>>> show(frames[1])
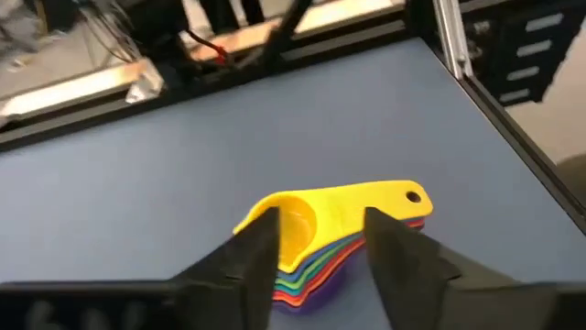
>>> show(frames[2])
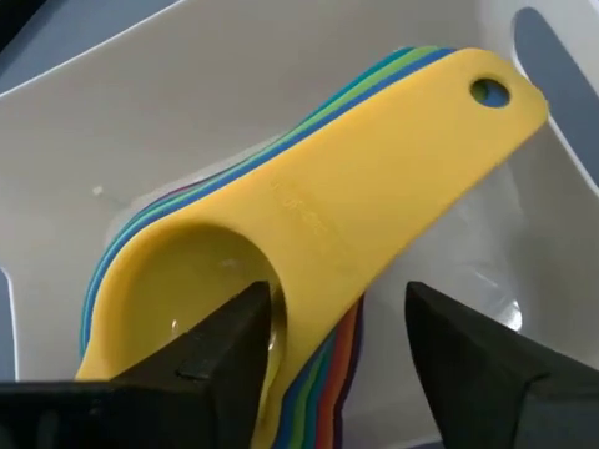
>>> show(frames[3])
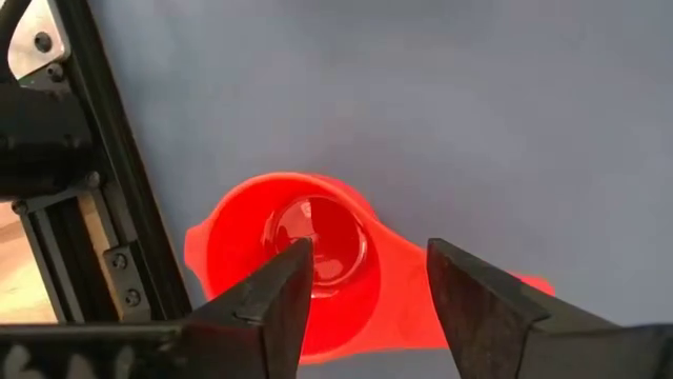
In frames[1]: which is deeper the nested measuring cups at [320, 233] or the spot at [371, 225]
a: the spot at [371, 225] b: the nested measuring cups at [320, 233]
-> b: the nested measuring cups at [320, 233]
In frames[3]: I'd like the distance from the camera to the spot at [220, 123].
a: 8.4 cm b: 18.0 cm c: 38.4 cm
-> b: 18.0 cm
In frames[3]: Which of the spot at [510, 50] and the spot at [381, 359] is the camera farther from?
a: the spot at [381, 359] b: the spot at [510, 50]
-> a: the spot at [381, 359]
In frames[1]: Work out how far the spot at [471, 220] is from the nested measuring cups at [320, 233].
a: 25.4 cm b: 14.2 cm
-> b: 14.2 cm
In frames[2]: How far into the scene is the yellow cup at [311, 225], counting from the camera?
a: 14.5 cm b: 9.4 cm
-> b: 9.4 cm
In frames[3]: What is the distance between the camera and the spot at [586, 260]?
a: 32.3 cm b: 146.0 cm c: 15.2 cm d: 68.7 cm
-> c: 15.2 cm
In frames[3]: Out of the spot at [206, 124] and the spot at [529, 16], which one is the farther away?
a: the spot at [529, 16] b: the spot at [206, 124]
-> b: the spot at [206, 124]
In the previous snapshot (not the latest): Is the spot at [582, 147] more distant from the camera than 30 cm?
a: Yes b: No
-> b: No
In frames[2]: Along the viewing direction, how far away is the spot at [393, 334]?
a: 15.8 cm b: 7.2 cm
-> a: 15.8 cm
